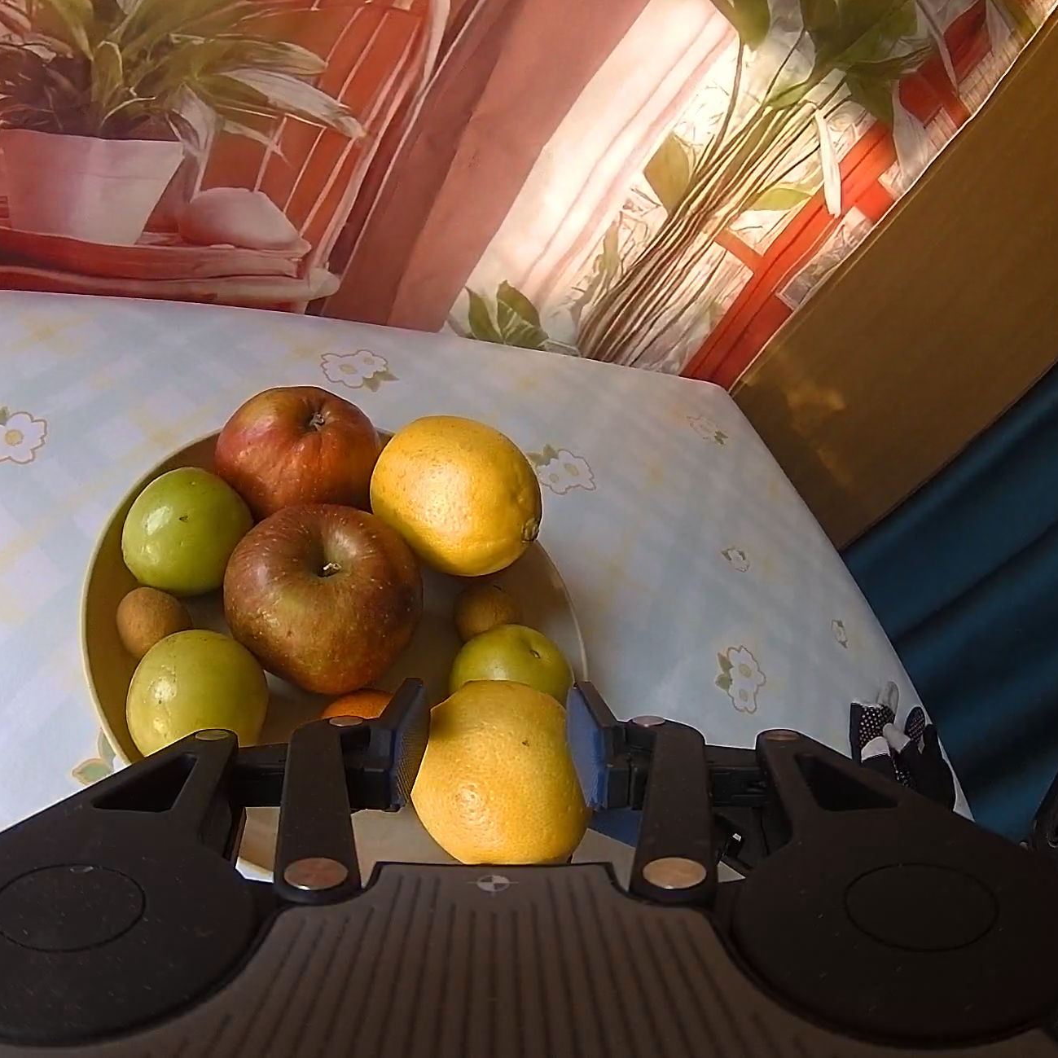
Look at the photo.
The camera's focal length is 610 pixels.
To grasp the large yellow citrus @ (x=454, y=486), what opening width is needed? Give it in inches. Around 2.3 inches across.
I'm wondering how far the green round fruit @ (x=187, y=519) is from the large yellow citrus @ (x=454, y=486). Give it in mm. About 90 millimeters.
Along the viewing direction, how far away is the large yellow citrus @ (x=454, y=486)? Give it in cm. About 19.6 centimeters.
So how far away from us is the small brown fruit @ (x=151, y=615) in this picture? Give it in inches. 6.9 inches.
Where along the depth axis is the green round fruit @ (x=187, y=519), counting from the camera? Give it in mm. I'd estimate 182 millimeters.
